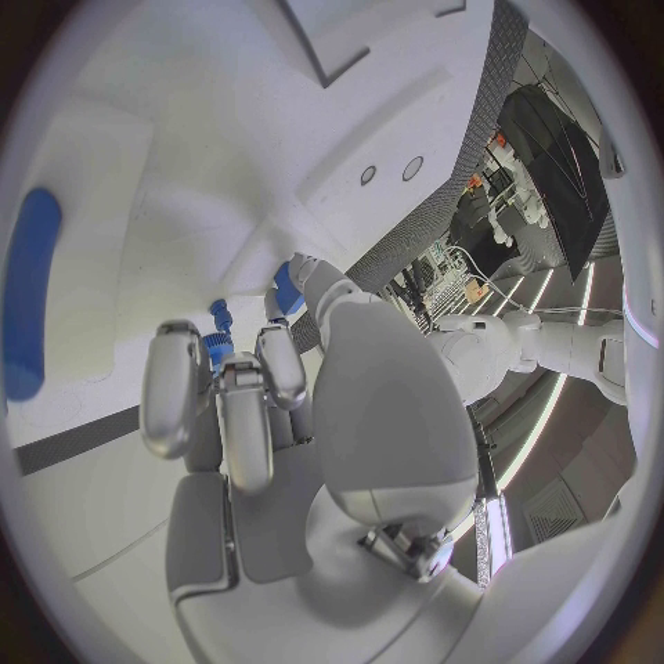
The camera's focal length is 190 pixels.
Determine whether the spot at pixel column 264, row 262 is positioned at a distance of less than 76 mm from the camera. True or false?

false

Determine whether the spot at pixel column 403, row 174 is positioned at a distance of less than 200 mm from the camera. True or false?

true

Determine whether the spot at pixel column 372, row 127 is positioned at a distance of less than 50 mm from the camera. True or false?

false

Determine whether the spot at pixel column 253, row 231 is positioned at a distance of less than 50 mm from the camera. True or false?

false

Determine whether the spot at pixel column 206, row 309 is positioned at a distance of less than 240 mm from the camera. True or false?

true

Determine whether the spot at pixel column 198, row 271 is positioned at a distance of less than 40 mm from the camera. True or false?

false

